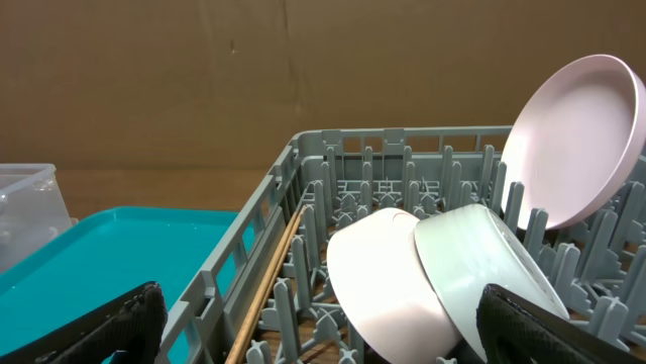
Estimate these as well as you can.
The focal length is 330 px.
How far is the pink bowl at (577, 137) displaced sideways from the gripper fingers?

Seen from the wrist camera, the pink bowl at (577, 137) is offset from the fingertips by 25.8 cm to the right.

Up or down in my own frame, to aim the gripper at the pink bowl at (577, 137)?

For pointing at the pink bowl at (577, 137), the required vertical shift in the end effector's frame is down.

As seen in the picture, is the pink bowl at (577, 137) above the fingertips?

Yes.

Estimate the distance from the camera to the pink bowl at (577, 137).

Measured from the camera, the pink bowl at (577, 137) is 32.7 cm away.

